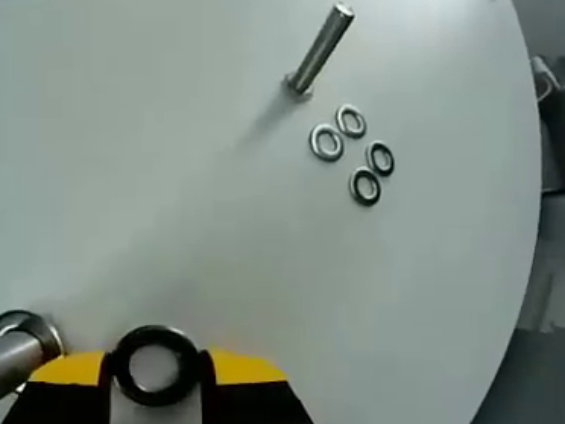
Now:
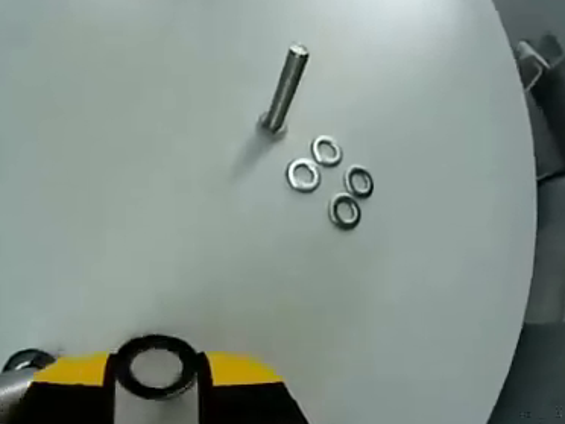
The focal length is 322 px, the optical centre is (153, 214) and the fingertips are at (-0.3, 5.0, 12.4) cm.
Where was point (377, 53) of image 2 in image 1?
[404, 34]
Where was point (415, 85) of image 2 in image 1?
[440, 71]
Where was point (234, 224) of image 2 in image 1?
[251, 187]
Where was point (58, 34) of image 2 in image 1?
out of view
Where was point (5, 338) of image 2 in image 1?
out of view
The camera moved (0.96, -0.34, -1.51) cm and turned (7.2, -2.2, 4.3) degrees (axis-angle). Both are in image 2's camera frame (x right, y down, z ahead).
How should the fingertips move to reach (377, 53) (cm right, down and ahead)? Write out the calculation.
Same point in image 1: (404, 34)
Lens distortion: too large to triangulate
Estimated depth ≈ 18.3 cm
Right of the camera ≈ 17.5 cm
Down from the camera ≈ -12.5 cm
Offset = (right, down, depth) - fingertips = (17.5, -12.5, 18.3) - (-0.3, 5.0, 12.4) = (17.8, -17.5, 5.9) cm
Between the fingers? no
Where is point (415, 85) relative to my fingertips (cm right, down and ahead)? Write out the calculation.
Same point in image 1: (440, 71)
Lens distortion: too large to triangulate
Estimated depth ≈ 17.1 cm
Right of the camera ≈ 20.1 cm
Down from the camera ≈ -9.9 cm
Offset = (right, down, depth) - fingertips = (20.1, -9.9, 17.1) - (-0.3, 5.0, 12.4) = (20.4, -14.9, 4.7) cm
Between the fingers? no
